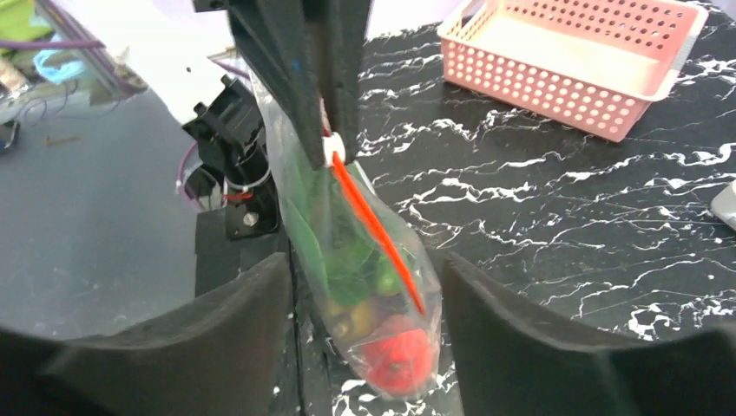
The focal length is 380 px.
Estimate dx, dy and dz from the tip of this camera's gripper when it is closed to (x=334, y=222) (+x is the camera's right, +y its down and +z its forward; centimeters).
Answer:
(-0.9, -1.2, 4.0)

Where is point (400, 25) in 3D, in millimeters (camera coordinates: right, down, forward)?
(59, -345, 693)

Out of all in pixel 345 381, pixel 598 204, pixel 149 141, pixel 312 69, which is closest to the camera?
pixel 312 69

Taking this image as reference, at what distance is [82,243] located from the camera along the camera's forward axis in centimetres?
51.2

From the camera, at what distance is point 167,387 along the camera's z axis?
0.061 meters

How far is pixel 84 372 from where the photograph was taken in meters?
0.047

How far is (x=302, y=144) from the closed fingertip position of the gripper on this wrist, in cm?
6.0

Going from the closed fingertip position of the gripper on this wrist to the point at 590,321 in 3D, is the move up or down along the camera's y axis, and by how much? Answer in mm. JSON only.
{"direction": "down", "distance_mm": 95}

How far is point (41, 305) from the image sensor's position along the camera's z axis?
46.9cm

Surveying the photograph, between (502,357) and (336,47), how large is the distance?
12.7 cm

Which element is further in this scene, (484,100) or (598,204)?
(484,100)

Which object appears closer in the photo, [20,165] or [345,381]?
[345,381]

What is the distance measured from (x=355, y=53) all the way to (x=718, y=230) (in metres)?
0.484

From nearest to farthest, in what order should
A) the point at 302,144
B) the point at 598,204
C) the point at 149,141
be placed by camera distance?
the point at 302,144, the point at 598,204, the point at 149,141

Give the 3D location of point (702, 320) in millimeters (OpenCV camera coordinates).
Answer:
(332, 108, 371)

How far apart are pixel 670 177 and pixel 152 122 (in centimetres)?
76.5

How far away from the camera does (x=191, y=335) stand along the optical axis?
70 mm

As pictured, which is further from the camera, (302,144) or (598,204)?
(598,204)

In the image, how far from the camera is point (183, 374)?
0.065 metres

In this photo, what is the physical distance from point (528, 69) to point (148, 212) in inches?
21.76

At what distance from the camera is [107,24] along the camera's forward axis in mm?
343

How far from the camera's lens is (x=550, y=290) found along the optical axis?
0.404m

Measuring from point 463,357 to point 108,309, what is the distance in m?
0.490

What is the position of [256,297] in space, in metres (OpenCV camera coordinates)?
(-0.031, 0.024, 0.105)

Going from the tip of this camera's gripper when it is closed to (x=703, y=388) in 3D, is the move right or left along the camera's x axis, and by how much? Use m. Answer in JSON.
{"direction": "right", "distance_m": 0.041}

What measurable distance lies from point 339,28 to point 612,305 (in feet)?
1.300

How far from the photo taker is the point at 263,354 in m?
0.113
